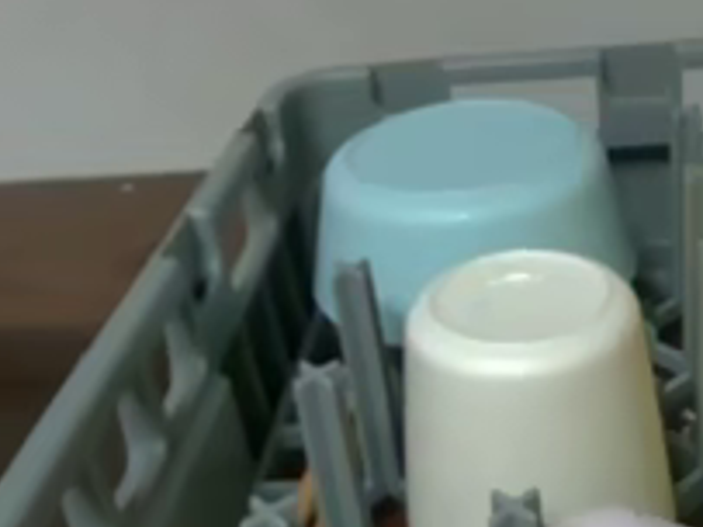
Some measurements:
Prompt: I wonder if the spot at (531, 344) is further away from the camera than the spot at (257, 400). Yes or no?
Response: no

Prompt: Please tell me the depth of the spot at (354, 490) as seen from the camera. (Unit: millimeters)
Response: roughly 309 mm

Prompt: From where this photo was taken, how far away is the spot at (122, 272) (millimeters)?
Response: roughly 562 mm

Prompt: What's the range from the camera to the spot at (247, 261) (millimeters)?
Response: roughly 398 mm

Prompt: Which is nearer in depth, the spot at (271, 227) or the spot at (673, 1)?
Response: the spot at (271, 227)

